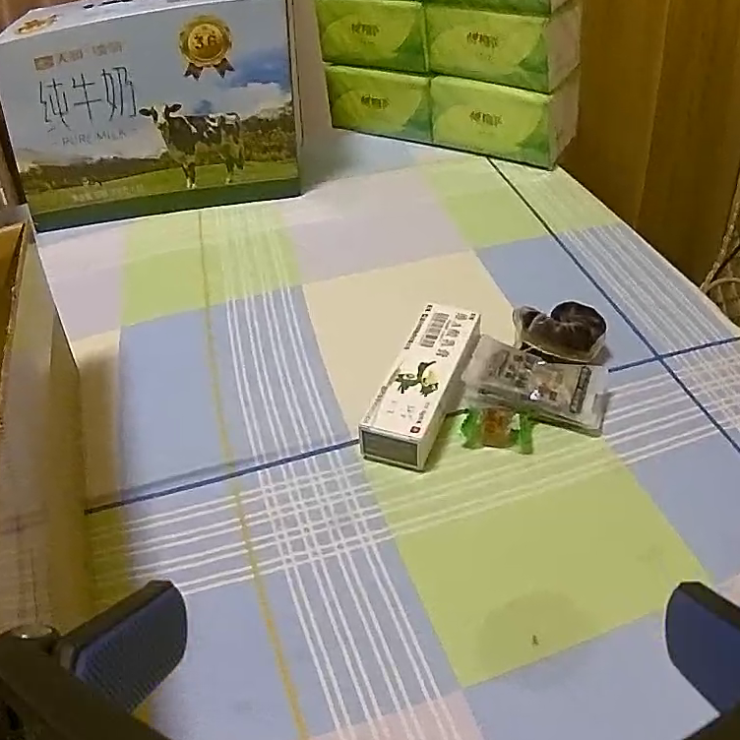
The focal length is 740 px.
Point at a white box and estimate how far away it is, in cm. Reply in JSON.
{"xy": [400, 426], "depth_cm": 41.9}
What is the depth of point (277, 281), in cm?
57.3
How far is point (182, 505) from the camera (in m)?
0.41
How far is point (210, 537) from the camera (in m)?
0.39
